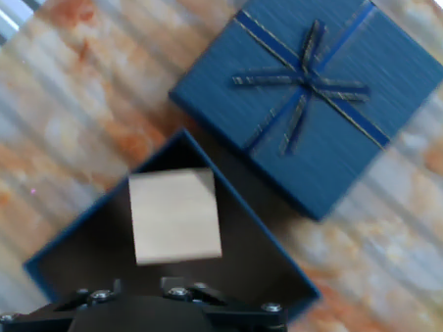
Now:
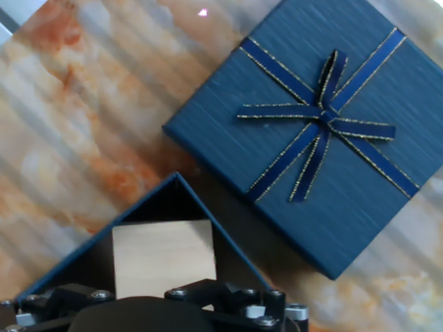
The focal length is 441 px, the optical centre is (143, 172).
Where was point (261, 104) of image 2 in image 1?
[253, 69]
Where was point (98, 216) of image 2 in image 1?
[112, 175]
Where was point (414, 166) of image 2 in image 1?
[386, 120]
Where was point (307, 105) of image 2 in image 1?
[293, 69]
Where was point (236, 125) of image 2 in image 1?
[233, 89]
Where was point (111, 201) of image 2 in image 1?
[123, 160]
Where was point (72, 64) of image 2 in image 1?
[87, 38]
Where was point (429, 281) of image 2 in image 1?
[404, 225]
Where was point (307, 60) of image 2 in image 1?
[292, 29]
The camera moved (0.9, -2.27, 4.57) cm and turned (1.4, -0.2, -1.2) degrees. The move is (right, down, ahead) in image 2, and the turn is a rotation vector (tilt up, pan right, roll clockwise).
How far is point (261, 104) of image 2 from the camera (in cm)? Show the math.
Same point in image 1: (253, 69)
Lens distortion: small
Without the rotation = (253, 69) rotated by (-1.4, 0.2, 1.2) degrees = (256, 83)
Disparity in y = 83 - 104 = -21 px
Pixels from centre = 83 - 172 = -89 px
Depth = (focal length × move down - pixels from centre × move ahead) / disparity = (441 × (-2.27) - (-89) × 4.57) / (-21) = (-1001.07 - (-406.73)) / (-21) = -594.34 / (-21) = 28.3 cm
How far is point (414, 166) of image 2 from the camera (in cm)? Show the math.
Same point in image 1: (386, 120)
Lens distortion: small
Without the rotation = (386, 120) rotated by (-1.4, 0.2, 1.2) degrees = (388, 136)
Disparity in y = 136 - 166 = -30 px
Pixels from centre = 136 - 172 = -36 px
Depth = (focal length × move down - pixels from centre × move ahead) / disparity = (441 × (-2.27) - (-36) × 4.57) / (-30) = (-1001.07 - (-164.52)) / (-30) = -836.55 / (-30) = 27.9 cm
